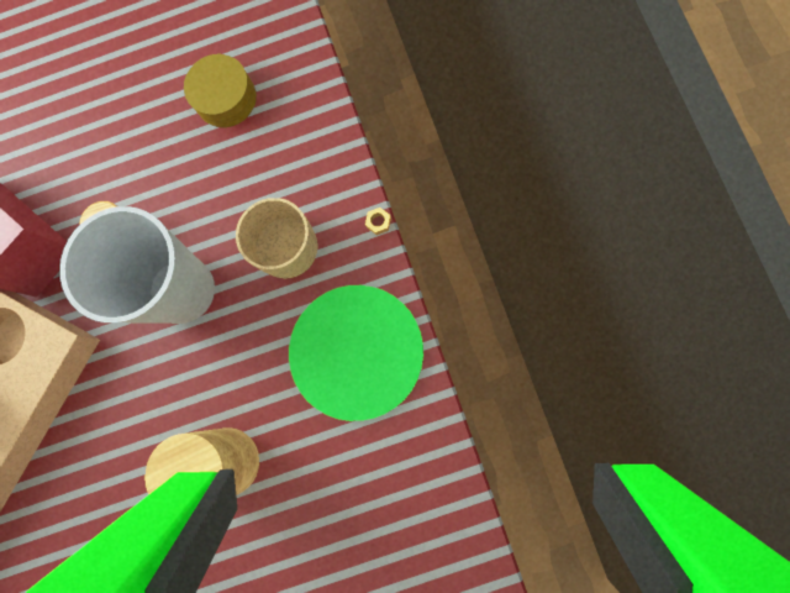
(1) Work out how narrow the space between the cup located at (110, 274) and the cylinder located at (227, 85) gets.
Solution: 4 inches
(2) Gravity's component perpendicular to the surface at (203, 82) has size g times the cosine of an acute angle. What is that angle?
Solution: 0 degrees
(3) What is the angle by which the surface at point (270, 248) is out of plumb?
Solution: 90 degrees
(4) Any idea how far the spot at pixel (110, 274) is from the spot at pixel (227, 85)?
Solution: 6 inches
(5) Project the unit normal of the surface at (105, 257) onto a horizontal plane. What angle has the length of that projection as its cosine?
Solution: 7 degrees
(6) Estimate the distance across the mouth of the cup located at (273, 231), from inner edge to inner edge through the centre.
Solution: 2 inches
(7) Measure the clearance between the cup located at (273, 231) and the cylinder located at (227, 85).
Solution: 3 inches
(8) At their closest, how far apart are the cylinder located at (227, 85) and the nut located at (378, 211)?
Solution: 5 inches
